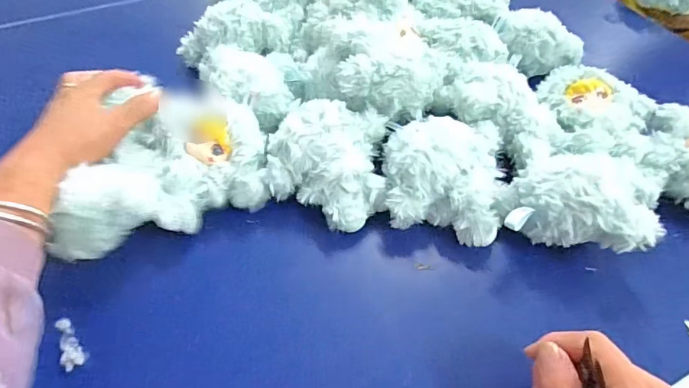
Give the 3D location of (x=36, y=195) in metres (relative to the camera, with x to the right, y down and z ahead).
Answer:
(-0.233, 0.001, 0.332)

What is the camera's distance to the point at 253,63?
462 mm

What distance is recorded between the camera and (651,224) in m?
0.358

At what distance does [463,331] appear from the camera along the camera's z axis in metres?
0.362

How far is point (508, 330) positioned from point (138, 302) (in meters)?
0.306

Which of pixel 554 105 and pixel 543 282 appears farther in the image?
pixel 554 105

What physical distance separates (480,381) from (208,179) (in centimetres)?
28.0

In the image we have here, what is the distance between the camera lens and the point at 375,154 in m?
0.427

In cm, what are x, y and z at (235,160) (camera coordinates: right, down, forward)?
(-10.0, -3.1, 40.5)

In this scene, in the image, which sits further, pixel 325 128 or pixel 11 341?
pixel 325 128

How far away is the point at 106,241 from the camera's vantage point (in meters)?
0.369

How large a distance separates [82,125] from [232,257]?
172 millimetres

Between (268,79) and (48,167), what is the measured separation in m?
0.215

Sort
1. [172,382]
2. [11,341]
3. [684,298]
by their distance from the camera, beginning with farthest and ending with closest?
[684,298], [172,382], [11,341]

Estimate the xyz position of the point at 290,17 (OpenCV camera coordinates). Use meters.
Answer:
(-0.068, -0.222, 0.554)

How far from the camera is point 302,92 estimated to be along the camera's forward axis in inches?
19.48

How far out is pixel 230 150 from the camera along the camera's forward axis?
1.332ft

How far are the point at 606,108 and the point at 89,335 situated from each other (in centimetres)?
51.6

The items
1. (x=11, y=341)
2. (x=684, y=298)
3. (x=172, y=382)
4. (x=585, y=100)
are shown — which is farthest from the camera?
(x=585, y=100)

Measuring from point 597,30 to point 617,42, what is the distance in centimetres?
3.5

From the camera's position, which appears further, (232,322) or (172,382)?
(232,322)

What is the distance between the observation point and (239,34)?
51.8cm

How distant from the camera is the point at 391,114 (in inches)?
17.52
